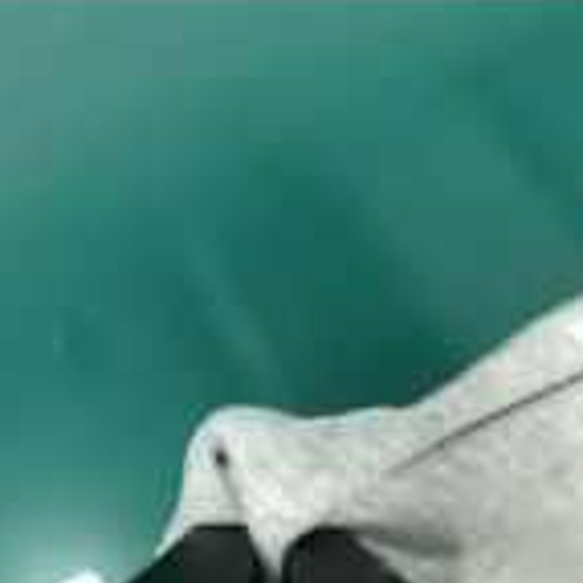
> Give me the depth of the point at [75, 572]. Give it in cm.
It's about 50.6 cm away.
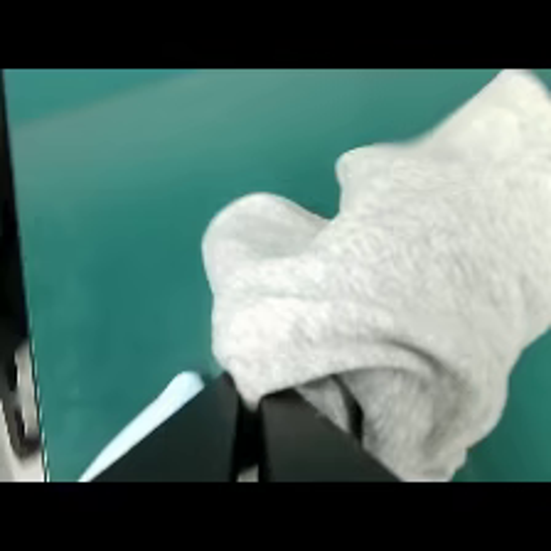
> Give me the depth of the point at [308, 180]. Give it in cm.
It's about 57.3 cm away.
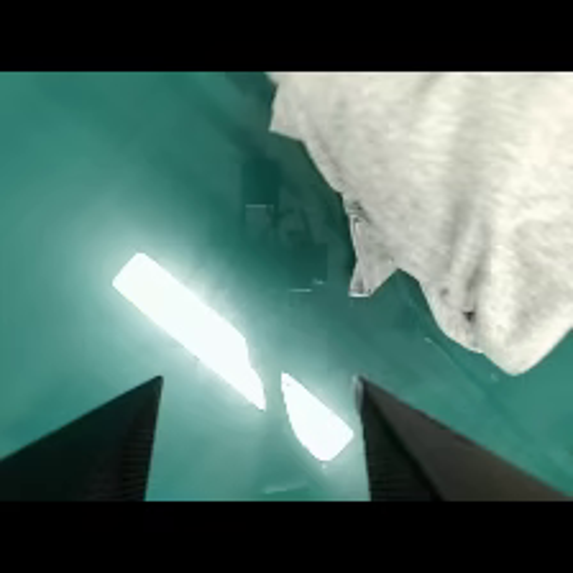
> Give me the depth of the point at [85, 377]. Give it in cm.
It's about 35.0 cm away.
